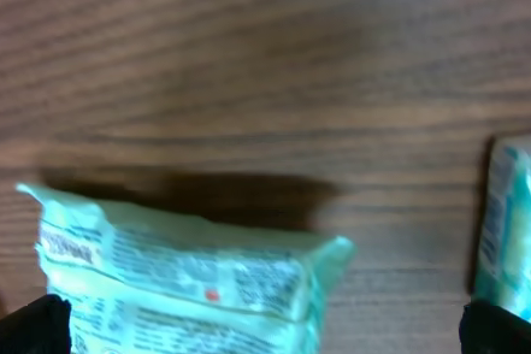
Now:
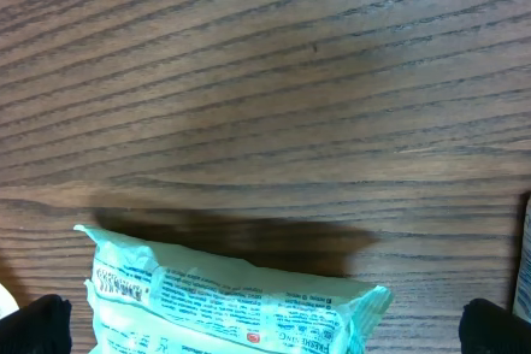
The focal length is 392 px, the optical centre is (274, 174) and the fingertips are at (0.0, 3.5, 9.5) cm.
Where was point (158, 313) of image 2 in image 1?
[111, 275]
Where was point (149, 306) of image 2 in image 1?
[102, 268]
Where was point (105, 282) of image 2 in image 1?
[54, 244]
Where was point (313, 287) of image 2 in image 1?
[272, 241]
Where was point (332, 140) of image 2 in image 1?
[290, 87]
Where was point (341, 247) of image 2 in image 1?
[301, 200]
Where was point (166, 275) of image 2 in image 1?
[117, 233]
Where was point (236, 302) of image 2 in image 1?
[191, 259]
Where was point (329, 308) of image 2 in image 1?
[289, 262]
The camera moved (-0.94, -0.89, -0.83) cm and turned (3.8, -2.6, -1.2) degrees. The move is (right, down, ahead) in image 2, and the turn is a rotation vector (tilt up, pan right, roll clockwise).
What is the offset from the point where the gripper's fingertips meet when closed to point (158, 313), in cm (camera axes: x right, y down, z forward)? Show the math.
Same point in image 1: (111, 275)
Lens distortion: small
With the camera's turn undone = (111, 275) rotated by (-3.8, 2.6, 1.2) degrees = (126, 298)
Shift in x = 126 - 158 = -32 px
Pixels from centre = 126 - 274 = -148 px
Depth = (focal length · move right - pixels from centre · move ahead) / shift = (392 · (-0.94) - (-148) · (-0.83)) / (-32) = (-368.48 - 122.84) / (-32) = -491.32 / (-32) = 15.4 cm
Right of the camera = (x - centre x) · depth / focal length = (158 - 274) · 15.4 / 392 = -4.6 cm
Down from the camera = (y - centre y) · depth / focal length = (313 - 174) · 15.4 / 392 = 5.5 cm
Offset = (right, down, depth) - fingertips = (-4.6, 5.5, 15.4) - (0.0, 3.5, 9.5) = (-4.6, 2.0, 5.9) cm
Would the fingertips close on that exact spot? no
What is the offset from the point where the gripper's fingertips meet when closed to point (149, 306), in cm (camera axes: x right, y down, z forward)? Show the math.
Same point in image 1: (102, 268)
Lens distortion: small
With the camera's turn undone = (102, 268) rotated by (-3.8, 2.6, 1.2) degrees = (118, 290)
Shift in x = 118 - 149 = -31 px
Pixels from centre = 118 - 274 = -156 px
Depth = (focal length · move right - pixels from centre · move ahead) / shift = (392 · (-0.94) - (-156) · (-0.83)) / (-31) = (-368.48 - 129.48) / (-31) = -497.96 / (-31) = 16.1 cm
Right of the camera = (x - centre x) · depth / focal length = (149 - 274) · 16.1 / 392 = -5.1 cm
Down from the camera = (y - centre y) · depth / focal length = (306 - 174) · 16.1 / 392 = 5.4 cm
Offset = (right, down, depth) - fingertips = (-5.1, 5.4, 16.1) - (0.0, 3.5, 9.5) = (-5.1, 1.9, 6.6) cm
Would the fingertips close on that exact spot? no
